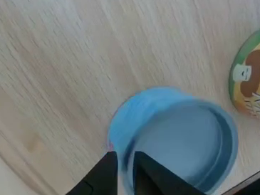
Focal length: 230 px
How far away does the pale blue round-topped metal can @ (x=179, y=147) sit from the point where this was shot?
13.0 centimeters
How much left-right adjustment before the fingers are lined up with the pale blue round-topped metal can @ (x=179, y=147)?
right: 3.2 centimeters
